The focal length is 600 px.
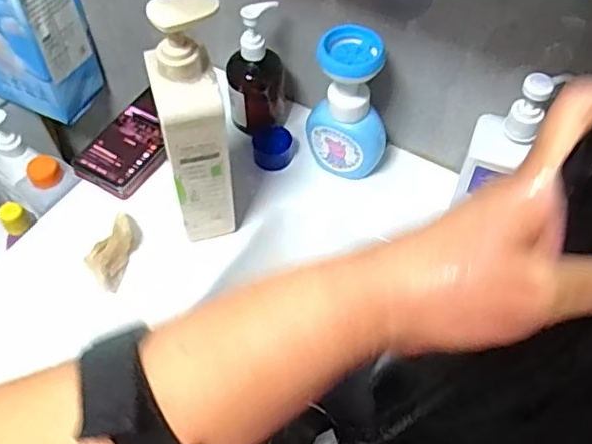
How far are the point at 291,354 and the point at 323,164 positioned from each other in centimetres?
49.1

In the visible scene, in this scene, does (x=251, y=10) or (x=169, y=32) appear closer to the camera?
(x=169, y=32)

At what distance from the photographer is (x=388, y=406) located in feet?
1.522

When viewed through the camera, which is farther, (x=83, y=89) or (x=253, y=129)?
(x=83, y=89)

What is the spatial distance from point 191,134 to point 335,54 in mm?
172

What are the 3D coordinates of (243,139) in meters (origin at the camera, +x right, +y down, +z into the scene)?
(-0.063, -0.100, 0.738)

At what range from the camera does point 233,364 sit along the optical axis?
22.8cm

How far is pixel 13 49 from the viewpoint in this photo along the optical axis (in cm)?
86.0

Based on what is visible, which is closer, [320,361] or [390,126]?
[320,361]

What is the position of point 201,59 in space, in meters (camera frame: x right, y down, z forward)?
(-0.078, -0.134, 0.507)

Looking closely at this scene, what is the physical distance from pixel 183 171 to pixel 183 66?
0.339 feet

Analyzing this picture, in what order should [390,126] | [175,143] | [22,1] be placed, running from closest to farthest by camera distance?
1. [175,143]
2. [390,126]
3. [22,1]

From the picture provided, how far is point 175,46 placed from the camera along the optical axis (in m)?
0.489

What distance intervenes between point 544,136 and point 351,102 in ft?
1.315

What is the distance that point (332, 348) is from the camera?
0.761 feet

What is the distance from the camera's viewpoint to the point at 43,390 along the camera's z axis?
23.1 cm

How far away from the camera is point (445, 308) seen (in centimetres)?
22.1

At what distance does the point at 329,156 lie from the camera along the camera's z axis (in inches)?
26.97

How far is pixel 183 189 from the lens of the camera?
57.9 cm

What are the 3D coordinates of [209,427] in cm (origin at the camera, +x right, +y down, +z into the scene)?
(-3.2, 7.7, 22.7)

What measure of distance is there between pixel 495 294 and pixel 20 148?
2.525ft

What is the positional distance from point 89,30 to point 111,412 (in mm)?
793

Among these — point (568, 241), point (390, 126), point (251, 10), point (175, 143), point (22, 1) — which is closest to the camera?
point (568, 241)
